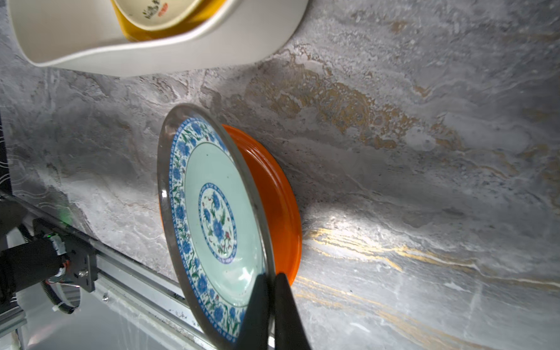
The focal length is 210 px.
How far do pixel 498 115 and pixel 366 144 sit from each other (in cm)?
6.6

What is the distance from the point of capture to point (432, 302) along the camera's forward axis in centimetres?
14.5

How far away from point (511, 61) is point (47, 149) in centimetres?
56.9

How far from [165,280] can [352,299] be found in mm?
221

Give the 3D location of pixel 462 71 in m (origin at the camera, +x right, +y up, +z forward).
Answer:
(0.101, 0.054, 0.120)

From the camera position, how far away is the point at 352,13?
13.5cm

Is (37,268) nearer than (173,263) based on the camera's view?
No

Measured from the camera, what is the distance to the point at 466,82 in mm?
120

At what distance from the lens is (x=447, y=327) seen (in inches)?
5.68

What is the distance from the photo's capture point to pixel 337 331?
17.6 centimetres

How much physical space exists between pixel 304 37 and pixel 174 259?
0.197 metres

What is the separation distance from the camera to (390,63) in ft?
0.433

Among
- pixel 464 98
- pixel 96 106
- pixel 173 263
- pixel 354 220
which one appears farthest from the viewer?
pixel 96 106

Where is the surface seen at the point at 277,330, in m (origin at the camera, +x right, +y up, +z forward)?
(-0.001, -0.044, 0.066)

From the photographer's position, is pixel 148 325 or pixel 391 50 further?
pixel 148 325

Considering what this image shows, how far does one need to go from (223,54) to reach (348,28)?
84 millimetres

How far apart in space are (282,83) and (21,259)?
0.451 meters

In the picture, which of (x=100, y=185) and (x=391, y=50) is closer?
(x=391, y=50)

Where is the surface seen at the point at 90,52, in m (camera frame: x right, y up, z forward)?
(-0.122, 0.074, 0.127)

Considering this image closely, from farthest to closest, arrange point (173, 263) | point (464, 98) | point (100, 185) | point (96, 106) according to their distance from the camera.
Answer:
point (100, 185) > point (96, 106) > point (173, 263) > point (464, 98)

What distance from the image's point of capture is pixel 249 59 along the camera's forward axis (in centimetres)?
15.0

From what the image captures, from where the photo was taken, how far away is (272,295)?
8.5cm

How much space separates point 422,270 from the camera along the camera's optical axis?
0.474 feet
